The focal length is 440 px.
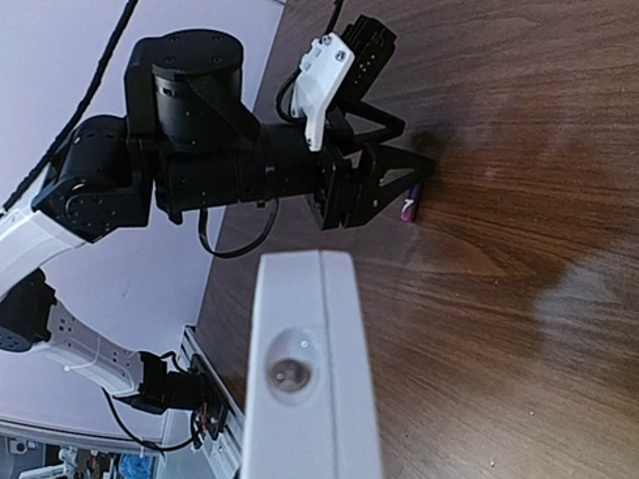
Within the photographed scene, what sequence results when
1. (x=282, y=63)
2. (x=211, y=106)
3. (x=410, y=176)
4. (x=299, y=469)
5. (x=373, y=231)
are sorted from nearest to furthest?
(x=299, y=469)
(x=211, y=106)
(x=410, y=176)
(x=373, y=231)
(x=282, y=63)

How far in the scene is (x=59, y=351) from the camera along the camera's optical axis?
0.458 metres

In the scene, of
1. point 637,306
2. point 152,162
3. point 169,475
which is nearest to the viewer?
point 637,306

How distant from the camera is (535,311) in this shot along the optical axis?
24.5cm

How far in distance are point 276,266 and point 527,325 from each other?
200 millimetres

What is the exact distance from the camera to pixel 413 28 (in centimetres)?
41.1

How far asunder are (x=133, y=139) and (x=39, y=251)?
14.4cm

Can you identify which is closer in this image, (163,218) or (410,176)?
(410,176)

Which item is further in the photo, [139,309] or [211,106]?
[139,309]

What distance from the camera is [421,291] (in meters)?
0.334

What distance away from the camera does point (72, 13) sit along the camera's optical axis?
0.668 m

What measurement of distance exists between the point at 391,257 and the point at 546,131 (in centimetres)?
16.8

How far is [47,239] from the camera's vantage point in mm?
297

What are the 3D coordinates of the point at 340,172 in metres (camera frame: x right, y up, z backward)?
(0.014, 0.044, -0.293)

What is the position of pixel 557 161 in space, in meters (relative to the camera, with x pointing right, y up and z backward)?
(0.151, 0.049, -0.250)

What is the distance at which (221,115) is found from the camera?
0.818ft

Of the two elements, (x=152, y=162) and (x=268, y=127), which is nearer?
(x=152, y=162)

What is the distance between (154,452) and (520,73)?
0.964m

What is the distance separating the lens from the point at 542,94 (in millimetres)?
266

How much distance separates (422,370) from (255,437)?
0.262m

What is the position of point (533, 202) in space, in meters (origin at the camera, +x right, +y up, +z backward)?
(0.137, 0.023, -0.261)

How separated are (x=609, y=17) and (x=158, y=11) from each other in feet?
2.586

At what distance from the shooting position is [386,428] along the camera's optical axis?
0.328 m
